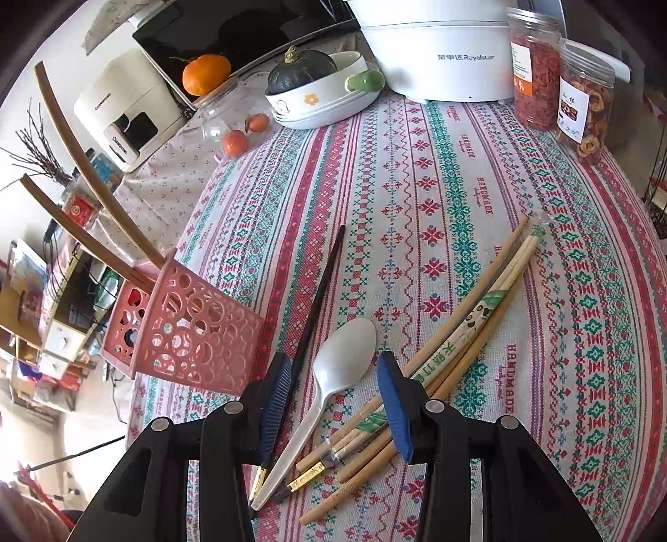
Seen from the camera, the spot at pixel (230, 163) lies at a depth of 36 centimetres.
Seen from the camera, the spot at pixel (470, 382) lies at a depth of 13 centimetres.
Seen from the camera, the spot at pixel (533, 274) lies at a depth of 13 centimetres.
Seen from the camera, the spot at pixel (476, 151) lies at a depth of 19 centimetres.
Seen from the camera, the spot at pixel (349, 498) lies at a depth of 12 centimetres.
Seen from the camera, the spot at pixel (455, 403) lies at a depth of 12 centimetres.
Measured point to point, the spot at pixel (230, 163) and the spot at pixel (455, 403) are 44 centimetres apart.
